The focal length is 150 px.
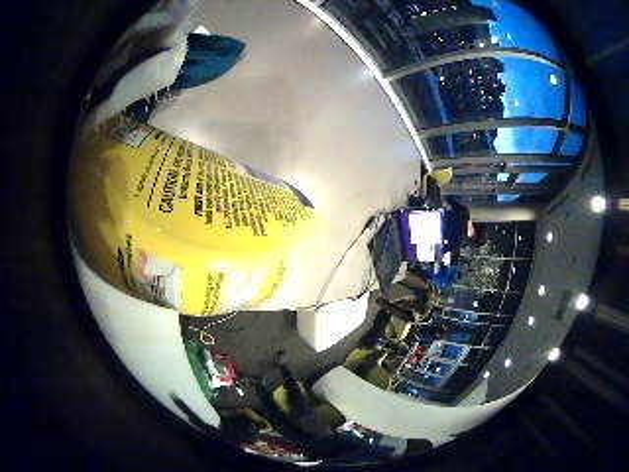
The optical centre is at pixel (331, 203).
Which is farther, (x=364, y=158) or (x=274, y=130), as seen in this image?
(x=364, y=158)

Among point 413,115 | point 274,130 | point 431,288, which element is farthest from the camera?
point 413,115

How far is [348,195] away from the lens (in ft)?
1.54

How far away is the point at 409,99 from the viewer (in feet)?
6.33

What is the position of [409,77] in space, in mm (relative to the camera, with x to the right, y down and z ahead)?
(1096, -1744, 1631)

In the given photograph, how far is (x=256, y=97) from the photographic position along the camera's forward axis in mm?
260

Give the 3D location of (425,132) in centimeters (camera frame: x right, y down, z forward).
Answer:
(163.4, -115.7, 228.4)

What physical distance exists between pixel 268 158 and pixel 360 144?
0.35 metres

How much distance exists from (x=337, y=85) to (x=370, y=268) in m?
0.70

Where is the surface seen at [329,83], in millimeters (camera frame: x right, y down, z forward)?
(-19, -374, 415)

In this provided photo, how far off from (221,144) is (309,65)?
35.7 centimetres

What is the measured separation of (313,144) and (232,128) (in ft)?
0.65

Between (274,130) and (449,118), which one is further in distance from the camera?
(449,118)

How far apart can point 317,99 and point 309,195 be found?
0.917ft

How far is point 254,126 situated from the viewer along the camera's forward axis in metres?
0.26

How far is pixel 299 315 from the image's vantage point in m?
0.95

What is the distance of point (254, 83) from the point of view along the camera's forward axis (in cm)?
25.2

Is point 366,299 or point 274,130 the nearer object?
point 274,130

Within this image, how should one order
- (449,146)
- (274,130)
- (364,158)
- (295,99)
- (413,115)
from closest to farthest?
(274,130), (295,99), (364,158), (413,115), (449,146)

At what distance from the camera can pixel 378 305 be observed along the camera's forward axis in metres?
2.10

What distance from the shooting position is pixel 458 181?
326.8cm

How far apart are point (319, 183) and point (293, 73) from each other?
315mm

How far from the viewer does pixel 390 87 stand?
1641 millimetres
